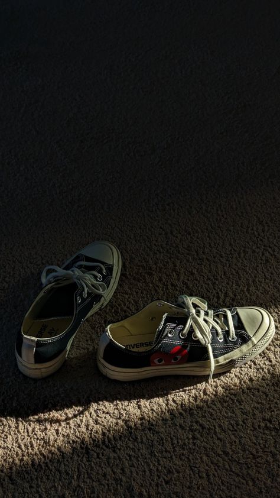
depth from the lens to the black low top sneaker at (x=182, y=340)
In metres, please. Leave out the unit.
1.076
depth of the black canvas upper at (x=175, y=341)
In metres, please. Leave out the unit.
1.073
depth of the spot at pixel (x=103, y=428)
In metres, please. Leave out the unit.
1.061
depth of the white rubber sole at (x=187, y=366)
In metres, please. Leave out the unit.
1.084
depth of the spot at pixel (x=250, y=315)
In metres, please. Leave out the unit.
1.120
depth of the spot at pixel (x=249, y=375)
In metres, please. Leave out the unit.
1.102
